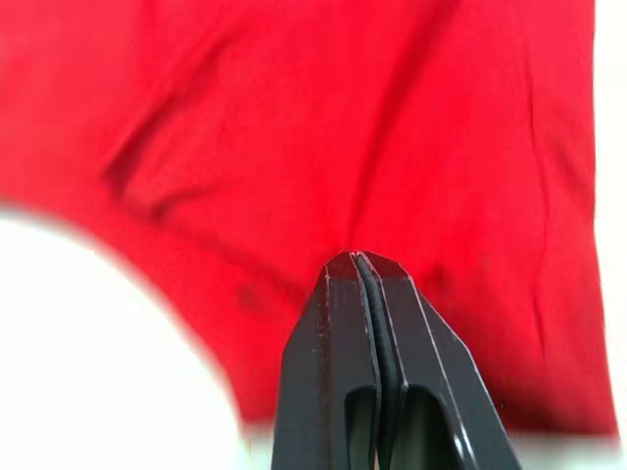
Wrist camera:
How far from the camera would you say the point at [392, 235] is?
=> Approximately 10.1 cm
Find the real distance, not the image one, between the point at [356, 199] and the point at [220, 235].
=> Approximately 3.7 cm
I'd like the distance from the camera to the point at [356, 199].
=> Approximately 10.4 cm
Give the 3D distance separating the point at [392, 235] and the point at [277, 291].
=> Approximately 3.3 cm
